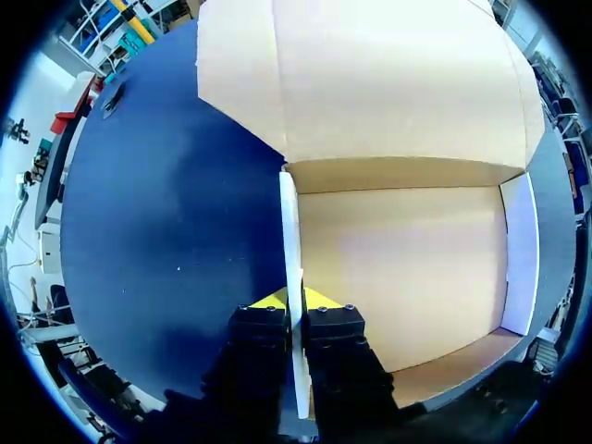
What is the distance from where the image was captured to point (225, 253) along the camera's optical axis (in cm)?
12.6

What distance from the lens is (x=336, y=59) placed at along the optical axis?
63 mm

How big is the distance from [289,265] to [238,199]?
0.218 feet

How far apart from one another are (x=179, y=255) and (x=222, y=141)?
0.313ft

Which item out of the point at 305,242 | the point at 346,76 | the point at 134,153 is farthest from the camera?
the point at 134,153

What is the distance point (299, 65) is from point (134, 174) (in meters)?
0.191

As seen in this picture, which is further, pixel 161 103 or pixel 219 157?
pixel 161 103

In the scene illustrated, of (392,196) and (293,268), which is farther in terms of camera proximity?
(392,196)

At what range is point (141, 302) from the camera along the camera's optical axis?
0.127 m

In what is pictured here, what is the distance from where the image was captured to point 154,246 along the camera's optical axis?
133 millimetres

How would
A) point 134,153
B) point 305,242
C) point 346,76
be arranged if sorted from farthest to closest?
point 134,153
point 305,242
point 346,76

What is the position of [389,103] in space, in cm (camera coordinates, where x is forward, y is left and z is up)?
(6.9, -4.1, 5.1)

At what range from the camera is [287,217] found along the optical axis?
0.289 ft

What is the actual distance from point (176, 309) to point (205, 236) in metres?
0.069

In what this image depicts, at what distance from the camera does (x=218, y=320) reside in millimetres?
118

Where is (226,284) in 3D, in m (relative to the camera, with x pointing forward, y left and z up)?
(0.122, 0.049, -0.046)

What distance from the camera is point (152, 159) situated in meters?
0.147

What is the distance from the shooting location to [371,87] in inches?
2.63

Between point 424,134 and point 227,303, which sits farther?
point 227,303

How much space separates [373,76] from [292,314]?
0.117m

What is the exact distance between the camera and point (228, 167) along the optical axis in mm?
134

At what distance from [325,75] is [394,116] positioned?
0.035 meters

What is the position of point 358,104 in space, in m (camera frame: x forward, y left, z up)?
(0.071, -0.026, 0.048)
